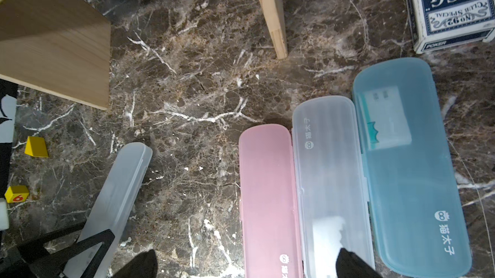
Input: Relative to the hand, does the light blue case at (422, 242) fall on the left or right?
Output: right
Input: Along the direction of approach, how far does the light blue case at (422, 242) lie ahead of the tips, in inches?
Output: 2.8
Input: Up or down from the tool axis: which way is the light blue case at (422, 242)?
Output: down
